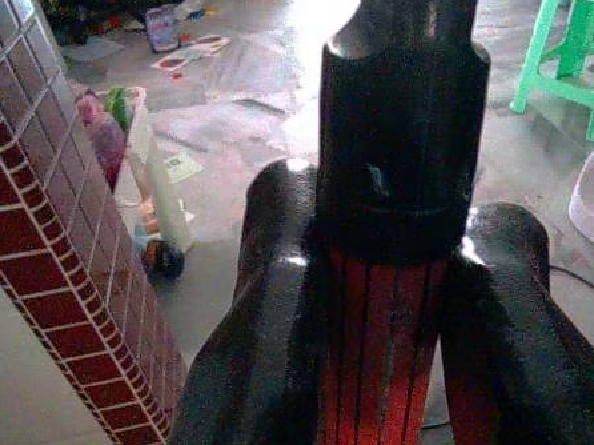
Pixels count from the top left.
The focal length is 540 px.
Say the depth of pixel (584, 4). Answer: 58.7 inches
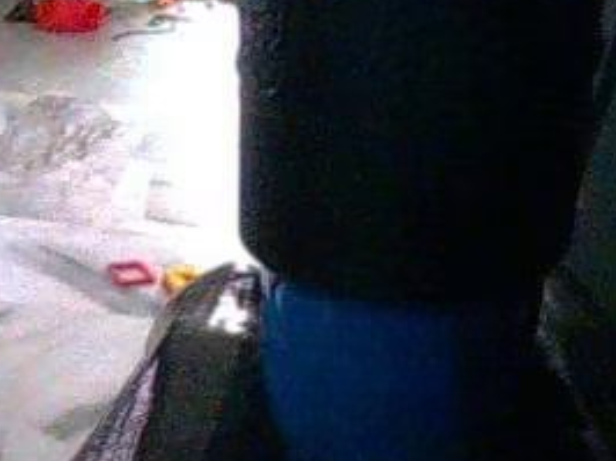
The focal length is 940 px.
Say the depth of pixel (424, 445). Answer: 2.6 inches
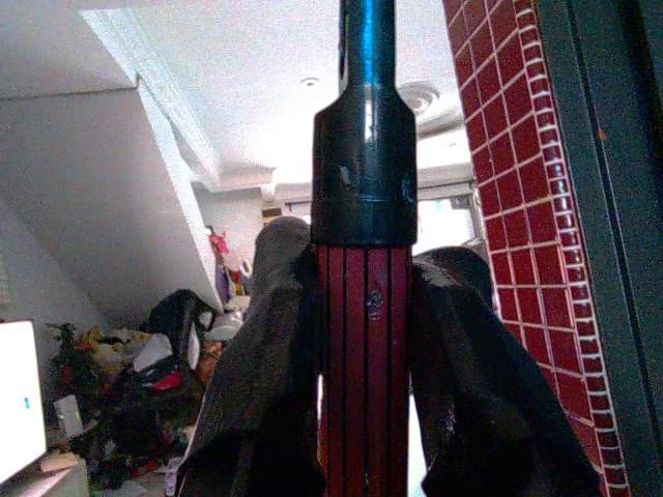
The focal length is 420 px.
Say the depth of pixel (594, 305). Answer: 17.8 inches
